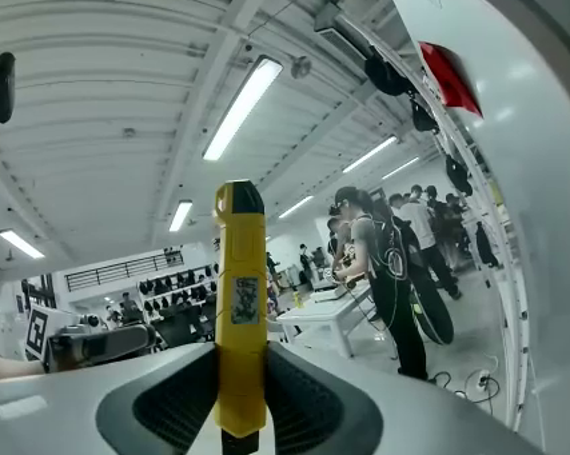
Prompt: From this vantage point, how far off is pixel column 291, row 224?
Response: 4.57 m.

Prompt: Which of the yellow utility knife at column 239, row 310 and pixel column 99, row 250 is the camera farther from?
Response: Pixel column 99, row 250.

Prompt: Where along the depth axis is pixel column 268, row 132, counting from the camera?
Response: 2.70 m.

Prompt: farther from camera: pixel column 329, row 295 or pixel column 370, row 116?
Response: Pixel column 370, row 116.

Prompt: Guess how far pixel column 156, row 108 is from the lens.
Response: 1.54 m.

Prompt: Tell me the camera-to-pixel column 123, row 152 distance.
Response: 1.76 m.

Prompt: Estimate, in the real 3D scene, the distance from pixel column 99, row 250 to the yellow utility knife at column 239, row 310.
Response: 5.19 m.

